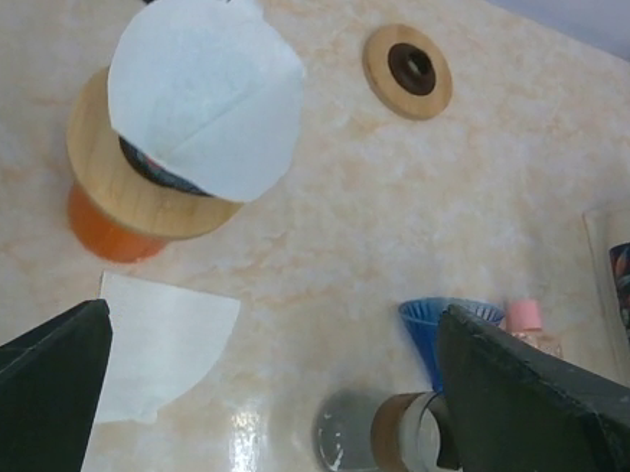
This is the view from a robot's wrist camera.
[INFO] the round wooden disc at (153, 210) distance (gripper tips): 20 cm
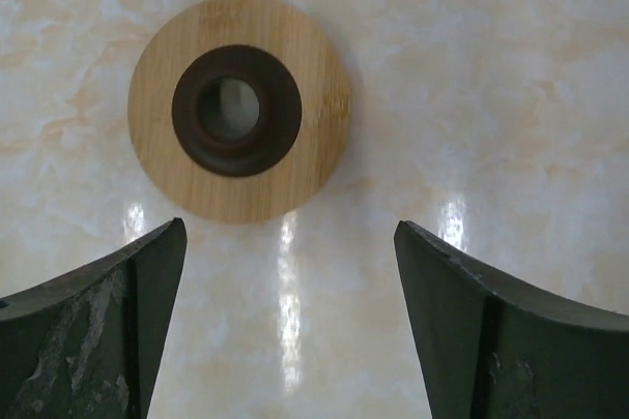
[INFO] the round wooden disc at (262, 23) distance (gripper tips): 12 cm
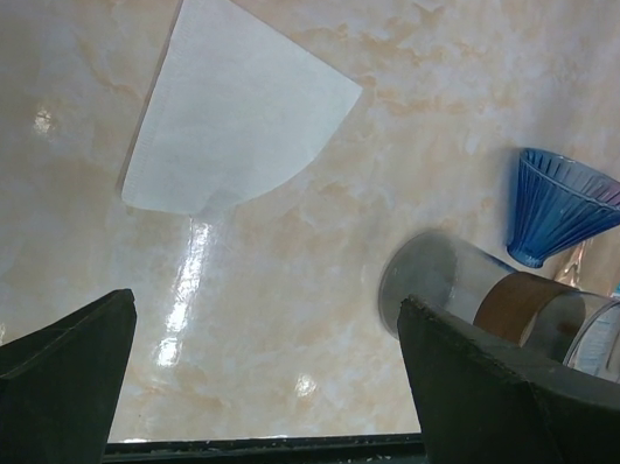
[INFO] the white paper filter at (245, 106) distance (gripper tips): 14 cm
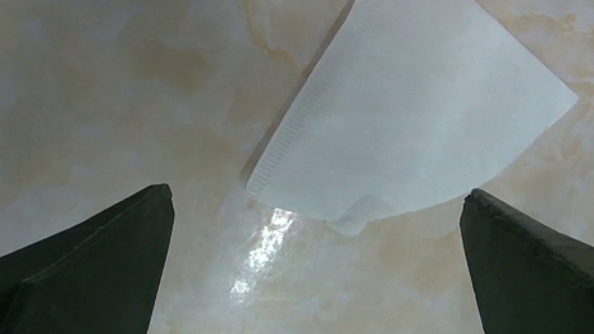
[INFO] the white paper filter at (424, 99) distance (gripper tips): 8 cm
